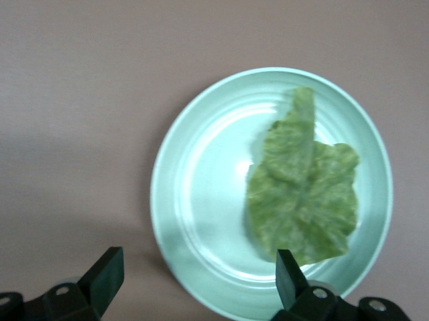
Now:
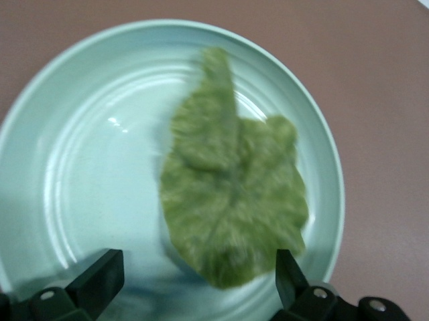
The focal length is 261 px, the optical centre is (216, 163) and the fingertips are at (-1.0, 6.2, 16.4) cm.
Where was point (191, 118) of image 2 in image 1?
[278, 141]
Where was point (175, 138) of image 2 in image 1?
[265, 155]
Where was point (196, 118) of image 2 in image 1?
[281, 142]
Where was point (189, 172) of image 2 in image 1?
[270, 180]
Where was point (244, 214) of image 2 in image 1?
[304, 216]
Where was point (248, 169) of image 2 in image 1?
[313, 183]
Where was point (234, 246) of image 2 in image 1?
[293, 238]
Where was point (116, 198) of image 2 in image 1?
[218, 193]
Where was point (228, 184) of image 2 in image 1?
[296, 192]
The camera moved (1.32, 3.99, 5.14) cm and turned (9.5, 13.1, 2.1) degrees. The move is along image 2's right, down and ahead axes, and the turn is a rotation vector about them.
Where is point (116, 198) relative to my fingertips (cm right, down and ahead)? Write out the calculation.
Match in image 1: (218, 193)
Lens distortion: small
Without the rotation = (218, 193) rotated by (-9.5, -13.1, -2.1) degrees = (158, 241)
Shift in y = 241 − 198 = 43 px
Pixels from centre = 241 − 163 = 78 px
Depth = (focal length × move down − pixels from centre × move ahead) ÷ shift = (261 × 3.99 − 78 × 5.14) ÷ 43 = (1041.39 − 400.92) ÷ 43 = 640.47 ÷ 43 = 14.9 cm
Right of the camera = (x − centre x) × depth ÷ focal length = (116 − 216) × 14.9 ÷ 261 = -5.7 cm
Down from the camera = (y − centre y) × depth ÷ focal length = (198 − 163) × 14.9 ÷ 261 = 2.0 cm
Offset = (right, down, depth) − fingertips = (-5.7, 2.0, 14.9) − (-1.0, 6.2, 16.4) = (-4.7, -4.2, -1.5) cm
Would closing now pinch that exact spot? no
